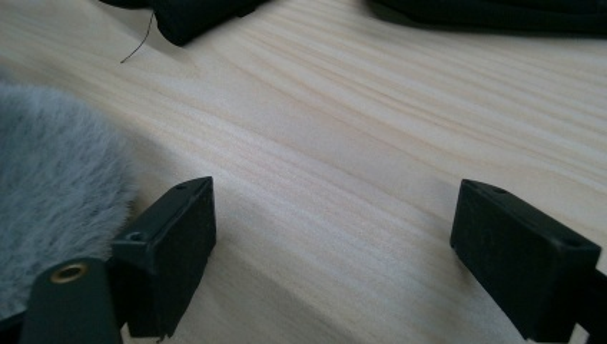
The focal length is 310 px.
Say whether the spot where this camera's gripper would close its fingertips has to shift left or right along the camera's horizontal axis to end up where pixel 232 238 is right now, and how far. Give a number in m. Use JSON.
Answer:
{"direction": "left", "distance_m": 0.033}

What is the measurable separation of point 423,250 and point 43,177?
0.117 m

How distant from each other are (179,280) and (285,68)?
105 millimetres

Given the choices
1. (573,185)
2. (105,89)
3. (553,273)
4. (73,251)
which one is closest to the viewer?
(553,273)

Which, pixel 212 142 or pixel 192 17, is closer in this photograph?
pixel 212 142

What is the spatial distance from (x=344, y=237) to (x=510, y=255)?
0.162 feet

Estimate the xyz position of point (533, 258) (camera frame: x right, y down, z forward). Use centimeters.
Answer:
(4.6, 1.7, 6.2)

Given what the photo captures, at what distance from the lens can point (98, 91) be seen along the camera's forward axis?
13.7 cm

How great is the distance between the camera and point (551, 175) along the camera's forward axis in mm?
116

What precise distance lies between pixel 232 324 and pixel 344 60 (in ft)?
0.387

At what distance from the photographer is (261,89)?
0.137 meters

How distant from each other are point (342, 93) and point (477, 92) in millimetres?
59

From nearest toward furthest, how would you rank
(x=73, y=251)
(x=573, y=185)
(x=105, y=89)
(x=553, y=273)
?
(x=553, y=273), (x=73, y=251), (x=573, y=185), (x=105, y=89)

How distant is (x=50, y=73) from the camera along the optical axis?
142mm

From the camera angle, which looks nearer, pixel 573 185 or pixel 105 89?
pixel 573 185

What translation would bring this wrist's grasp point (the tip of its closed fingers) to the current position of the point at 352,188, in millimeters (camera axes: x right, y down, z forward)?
(10, -2, 2)

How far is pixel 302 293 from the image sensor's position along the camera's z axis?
0.097 metres

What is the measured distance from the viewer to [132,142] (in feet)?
0.407

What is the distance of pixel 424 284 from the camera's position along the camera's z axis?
9.8 centimetres

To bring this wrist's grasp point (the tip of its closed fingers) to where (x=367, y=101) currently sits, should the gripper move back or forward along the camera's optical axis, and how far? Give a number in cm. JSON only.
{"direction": "forward", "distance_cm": 2.1}

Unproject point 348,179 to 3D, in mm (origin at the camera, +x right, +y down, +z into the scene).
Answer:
(17, 3, 116)

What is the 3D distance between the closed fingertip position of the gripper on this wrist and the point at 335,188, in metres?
0.004

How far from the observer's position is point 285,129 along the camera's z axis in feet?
0.416

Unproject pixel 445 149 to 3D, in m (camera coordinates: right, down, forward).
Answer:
(0.057, -0.009, 0.122)

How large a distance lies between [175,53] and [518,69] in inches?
6.34

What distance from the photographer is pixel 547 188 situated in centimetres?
11.4

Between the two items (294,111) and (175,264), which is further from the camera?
(294,111)
